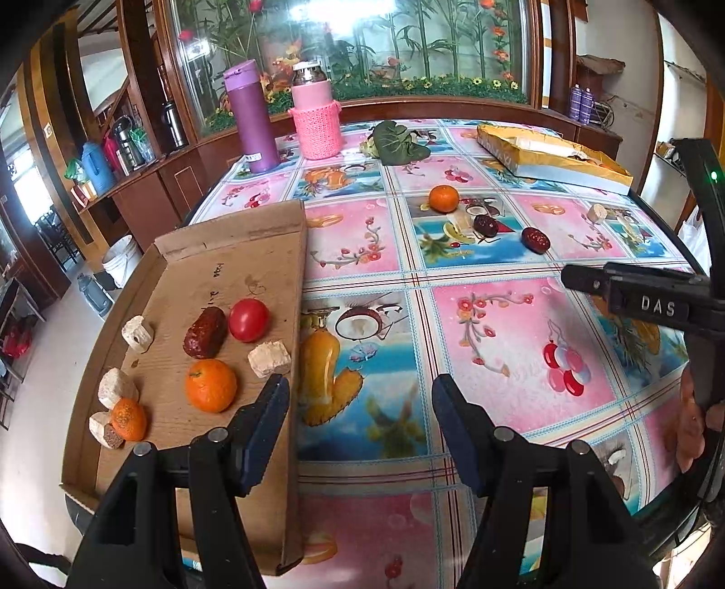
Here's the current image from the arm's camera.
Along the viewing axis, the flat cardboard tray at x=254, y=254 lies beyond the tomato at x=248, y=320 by 87 mm.
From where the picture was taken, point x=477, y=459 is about 66 mm away.
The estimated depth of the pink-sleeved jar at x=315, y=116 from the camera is 381 mm.
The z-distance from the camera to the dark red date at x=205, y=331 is 179 mm.
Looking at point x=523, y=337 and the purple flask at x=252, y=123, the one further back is the purple flask at x=252, y=123.
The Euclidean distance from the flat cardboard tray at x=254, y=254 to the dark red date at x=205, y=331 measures 116 mm.
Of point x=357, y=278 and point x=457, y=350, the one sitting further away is point x=357, y=278.
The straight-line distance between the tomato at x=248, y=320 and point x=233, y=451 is 127 mm.
